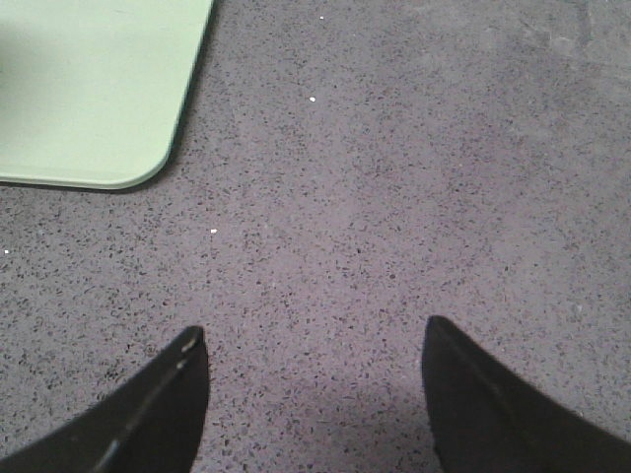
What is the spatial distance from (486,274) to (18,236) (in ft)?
0.963

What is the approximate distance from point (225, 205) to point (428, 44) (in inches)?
9.62

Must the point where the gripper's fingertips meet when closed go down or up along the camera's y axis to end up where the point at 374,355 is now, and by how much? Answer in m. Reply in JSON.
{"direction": "down", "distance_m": 0.041}

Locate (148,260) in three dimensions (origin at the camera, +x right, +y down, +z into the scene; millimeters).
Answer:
(-101, 22, 300)

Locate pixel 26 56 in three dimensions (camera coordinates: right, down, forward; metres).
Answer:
(-0.227, -0.134, 0.388)

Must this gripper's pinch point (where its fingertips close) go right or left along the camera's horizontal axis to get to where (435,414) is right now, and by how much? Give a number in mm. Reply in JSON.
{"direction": "right", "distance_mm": 24}

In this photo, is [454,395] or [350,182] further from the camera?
[350,182]

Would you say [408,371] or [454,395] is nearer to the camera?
[454,395]

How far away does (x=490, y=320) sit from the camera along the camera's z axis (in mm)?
289

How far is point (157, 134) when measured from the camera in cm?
35.3

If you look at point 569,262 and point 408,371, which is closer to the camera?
point 408,371

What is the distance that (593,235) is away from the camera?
32.7 centimetres

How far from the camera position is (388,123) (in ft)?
1.237

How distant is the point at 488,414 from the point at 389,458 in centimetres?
19.0

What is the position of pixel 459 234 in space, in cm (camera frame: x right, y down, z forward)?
(9.8, 0.6, 32.3)

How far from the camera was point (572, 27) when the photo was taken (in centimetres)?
46.0

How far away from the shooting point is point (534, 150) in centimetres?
36.9

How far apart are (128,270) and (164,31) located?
0.233 metres

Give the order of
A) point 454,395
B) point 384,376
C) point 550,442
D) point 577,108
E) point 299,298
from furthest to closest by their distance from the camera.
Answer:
point 577,108, point 299,298, point 384,376, point 454,395, point 550,442

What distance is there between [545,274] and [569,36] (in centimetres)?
26.4

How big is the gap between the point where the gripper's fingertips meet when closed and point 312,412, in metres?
0.154

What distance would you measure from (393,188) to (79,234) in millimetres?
209

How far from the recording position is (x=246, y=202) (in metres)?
0.328

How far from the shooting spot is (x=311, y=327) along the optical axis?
0.281 meters

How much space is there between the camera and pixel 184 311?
0.283 metres

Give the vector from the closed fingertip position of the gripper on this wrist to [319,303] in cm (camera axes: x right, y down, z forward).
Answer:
(0.1, 1.5, 17.3)

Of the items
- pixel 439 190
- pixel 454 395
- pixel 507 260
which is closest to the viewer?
pixel 454 395
